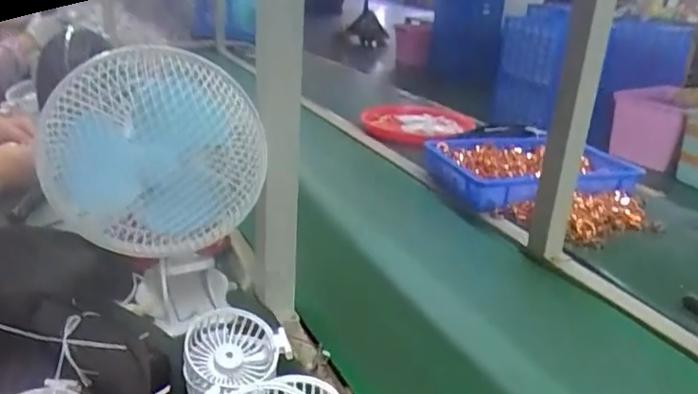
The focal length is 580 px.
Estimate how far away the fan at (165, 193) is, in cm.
63.1
